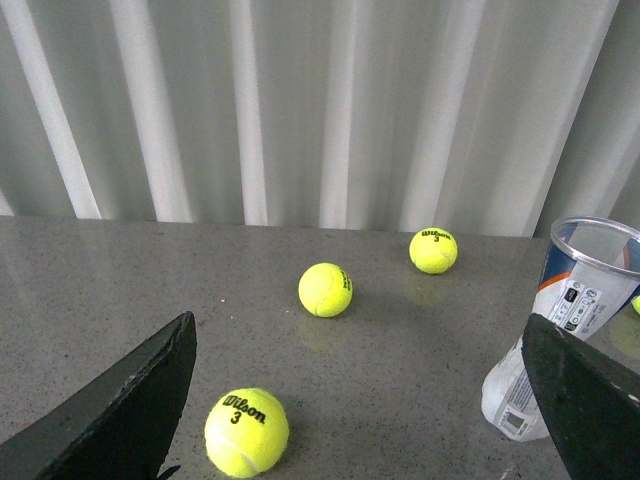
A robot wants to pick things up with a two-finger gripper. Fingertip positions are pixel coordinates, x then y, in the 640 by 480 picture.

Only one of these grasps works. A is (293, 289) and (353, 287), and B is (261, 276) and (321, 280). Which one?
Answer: A

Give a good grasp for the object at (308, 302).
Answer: [[293, 293], [356, 292]]

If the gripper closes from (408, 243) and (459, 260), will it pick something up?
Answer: Yes

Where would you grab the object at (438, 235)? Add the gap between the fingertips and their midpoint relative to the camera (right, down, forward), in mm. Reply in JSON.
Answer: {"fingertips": [[407, 253], [459, 254]], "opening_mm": 80, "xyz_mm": [171, 12, 596]}

